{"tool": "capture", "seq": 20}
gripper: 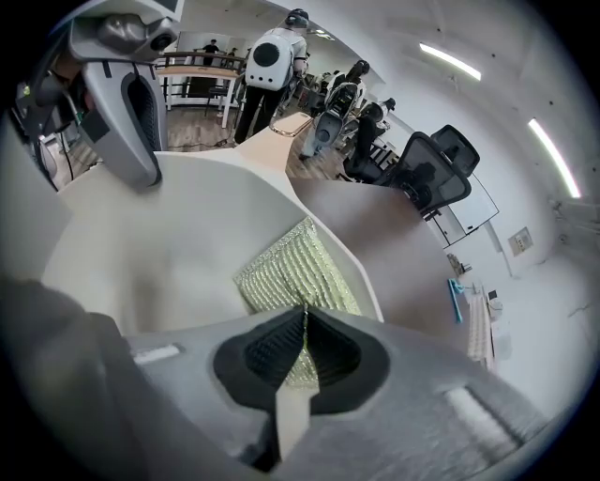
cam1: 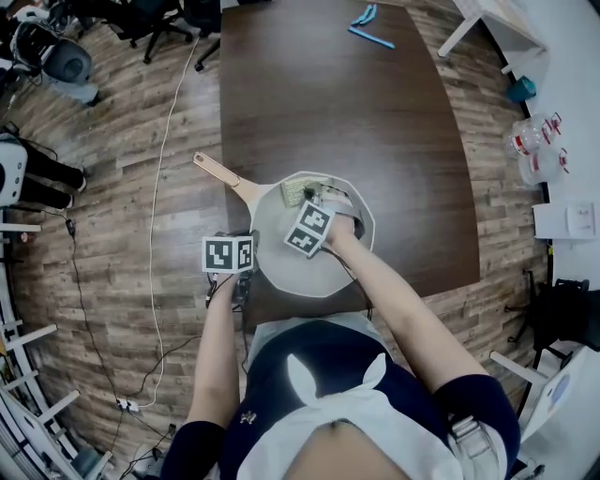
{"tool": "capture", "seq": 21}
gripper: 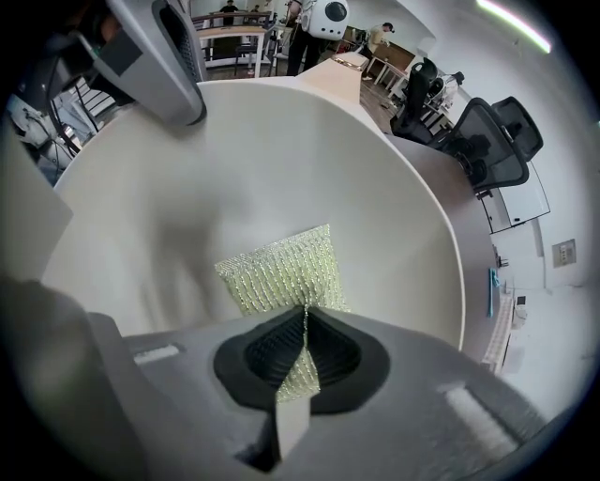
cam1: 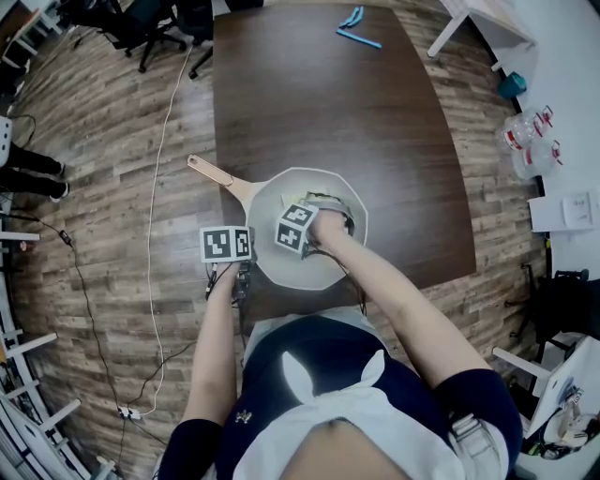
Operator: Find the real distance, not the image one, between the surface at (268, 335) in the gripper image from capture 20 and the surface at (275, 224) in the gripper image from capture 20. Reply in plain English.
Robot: About 81 millimeters, straight-line.
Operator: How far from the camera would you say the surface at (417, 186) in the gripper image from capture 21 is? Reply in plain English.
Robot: The depth is 72 millimeters.
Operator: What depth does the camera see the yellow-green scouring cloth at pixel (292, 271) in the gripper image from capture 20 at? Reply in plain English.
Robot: 121 millimeters, roughly.
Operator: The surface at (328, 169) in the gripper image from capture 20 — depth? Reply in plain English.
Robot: Roughly 2240 millimeters.
